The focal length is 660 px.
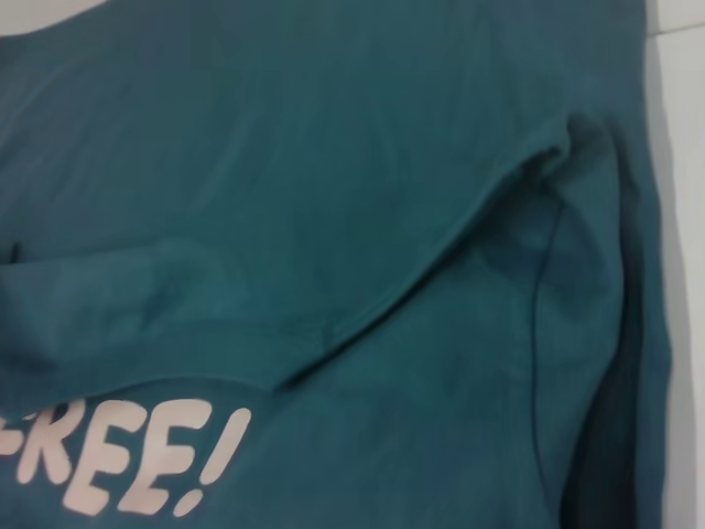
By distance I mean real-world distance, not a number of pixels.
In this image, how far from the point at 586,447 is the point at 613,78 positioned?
168mm

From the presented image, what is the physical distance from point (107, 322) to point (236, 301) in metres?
0.088

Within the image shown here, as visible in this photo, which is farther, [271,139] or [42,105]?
[42,105]

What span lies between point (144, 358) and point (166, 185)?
4.68 inches

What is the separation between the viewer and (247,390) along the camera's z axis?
1.017 feet

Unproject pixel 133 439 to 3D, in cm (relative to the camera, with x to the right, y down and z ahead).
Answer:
(-10.8, 8.3, 32.2)

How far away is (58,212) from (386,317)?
27.5cm

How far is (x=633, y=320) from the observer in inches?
9.87

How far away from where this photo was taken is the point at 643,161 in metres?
0.278

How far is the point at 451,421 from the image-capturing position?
0.250 metres

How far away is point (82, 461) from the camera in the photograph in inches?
13.08

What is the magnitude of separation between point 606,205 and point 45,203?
37.4 cm

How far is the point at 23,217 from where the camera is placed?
1.549 ft

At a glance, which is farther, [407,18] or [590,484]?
[407,18]

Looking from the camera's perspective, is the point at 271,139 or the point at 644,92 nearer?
the point at 644,92

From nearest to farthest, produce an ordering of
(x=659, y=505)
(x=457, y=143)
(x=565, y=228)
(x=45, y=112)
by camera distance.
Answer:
(x=659, y=505)
(x=565, y=228)
(x=457, y=143)
(x=45, y=112)

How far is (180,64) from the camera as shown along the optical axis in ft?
1.571

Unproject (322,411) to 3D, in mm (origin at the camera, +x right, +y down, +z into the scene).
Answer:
(-16, 62, 285)

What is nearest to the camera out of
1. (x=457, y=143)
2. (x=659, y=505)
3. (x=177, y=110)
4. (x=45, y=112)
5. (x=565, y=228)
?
(x=659, y=505)

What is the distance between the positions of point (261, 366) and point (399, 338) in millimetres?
71

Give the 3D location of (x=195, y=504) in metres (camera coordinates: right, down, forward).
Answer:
(-0.071, 0.103, 0.292)

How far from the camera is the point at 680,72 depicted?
292mm

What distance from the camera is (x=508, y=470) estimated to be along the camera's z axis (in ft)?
0.773
